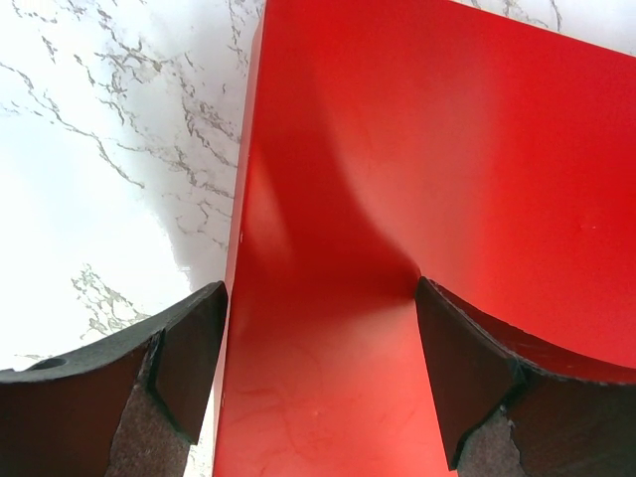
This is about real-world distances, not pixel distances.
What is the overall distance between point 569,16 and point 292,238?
0.20 metres

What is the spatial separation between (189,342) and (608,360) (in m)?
0.18

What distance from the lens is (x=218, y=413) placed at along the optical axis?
14.4 centimetres

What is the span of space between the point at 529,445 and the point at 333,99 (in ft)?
0.35

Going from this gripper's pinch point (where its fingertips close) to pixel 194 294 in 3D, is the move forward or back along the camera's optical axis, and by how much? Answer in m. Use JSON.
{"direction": "back", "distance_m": 0.021}

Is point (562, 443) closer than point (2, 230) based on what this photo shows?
Yes

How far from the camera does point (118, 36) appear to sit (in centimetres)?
15.8

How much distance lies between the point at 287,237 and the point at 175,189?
0.08 metres

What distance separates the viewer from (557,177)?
0.15 metres

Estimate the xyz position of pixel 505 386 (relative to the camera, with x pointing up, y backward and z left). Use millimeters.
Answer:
(-29, -77, -36)

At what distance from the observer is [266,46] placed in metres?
0.12

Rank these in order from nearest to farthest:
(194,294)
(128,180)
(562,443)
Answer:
1. (562,443)
2. (194,294)
3. (128,180)

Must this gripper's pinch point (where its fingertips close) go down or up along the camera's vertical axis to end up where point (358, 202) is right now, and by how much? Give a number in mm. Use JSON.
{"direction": "up", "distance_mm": 31}

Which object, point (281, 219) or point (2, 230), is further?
point (2, 230)

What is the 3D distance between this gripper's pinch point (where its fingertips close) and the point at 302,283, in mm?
15

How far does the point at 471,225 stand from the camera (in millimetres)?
147

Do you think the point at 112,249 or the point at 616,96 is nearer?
the point at 616,96

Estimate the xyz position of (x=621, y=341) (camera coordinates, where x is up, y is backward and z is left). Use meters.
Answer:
(-0.047, -0.178, -0.137)

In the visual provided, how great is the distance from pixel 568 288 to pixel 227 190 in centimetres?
15.8

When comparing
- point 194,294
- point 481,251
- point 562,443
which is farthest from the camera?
point 481,251

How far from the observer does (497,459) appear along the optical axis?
81mm

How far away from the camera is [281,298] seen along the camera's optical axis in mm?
136

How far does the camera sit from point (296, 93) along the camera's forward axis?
0.12 m

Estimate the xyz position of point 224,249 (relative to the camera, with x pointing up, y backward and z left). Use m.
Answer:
(-0.005, -0.193, 0.049)

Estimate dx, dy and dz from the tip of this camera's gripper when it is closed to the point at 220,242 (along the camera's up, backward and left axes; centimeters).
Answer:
(1.7, -4.3, 4.9)

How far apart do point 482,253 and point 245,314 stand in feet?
0.30

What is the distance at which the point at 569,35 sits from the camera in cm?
20.6
